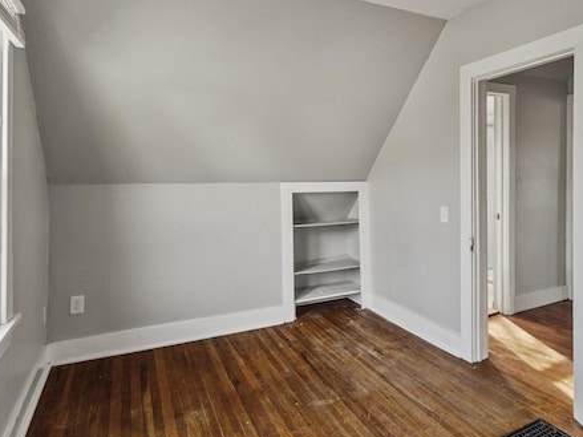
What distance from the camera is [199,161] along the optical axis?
3.30m

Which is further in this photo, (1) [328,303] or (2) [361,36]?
(1) [328,303]

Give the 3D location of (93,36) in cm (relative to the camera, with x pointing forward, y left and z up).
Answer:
(237, 108, 101)

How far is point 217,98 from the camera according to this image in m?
2.88

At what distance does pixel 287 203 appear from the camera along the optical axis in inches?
147

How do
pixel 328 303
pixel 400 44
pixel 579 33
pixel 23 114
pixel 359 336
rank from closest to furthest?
pixel 579 33
pixel 23 114
pixel 400 44
pixel 359 336
pixel 328 303

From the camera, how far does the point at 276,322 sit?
3.74m

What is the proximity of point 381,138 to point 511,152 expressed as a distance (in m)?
1.22

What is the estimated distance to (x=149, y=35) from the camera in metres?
2.41

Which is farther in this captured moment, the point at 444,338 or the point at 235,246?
the point at 235,246

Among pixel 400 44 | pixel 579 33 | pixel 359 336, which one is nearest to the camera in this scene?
pixel 579 33

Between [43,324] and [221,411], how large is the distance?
1426 millimetres

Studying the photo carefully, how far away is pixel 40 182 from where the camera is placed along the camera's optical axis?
2884 millimetres

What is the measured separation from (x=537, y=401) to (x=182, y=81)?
2896 mm

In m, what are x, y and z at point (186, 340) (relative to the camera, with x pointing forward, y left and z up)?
(3.47, 0.82, -0.97)

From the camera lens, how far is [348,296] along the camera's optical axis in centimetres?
426

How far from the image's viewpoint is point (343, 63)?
2844 millimetres

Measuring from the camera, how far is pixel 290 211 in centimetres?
374

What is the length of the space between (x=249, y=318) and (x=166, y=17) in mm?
2406

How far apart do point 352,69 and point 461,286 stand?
1.74 metres

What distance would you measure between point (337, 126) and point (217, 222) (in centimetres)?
129

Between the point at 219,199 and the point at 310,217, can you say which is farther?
the point at 310,217

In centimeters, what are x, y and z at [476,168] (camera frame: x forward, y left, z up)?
(257, -123, 33)
